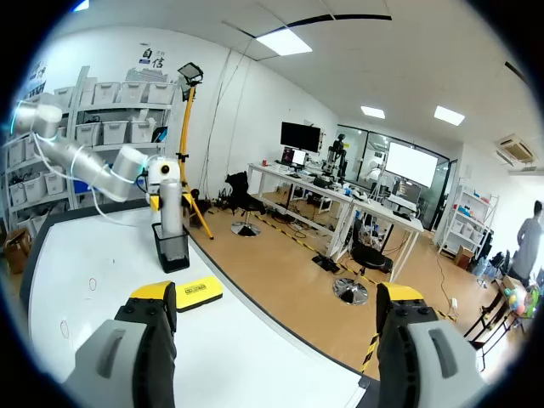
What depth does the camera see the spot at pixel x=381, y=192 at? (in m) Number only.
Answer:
2.56
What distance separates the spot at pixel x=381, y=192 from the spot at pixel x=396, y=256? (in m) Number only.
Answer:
1.06
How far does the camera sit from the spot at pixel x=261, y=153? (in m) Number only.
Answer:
3.35
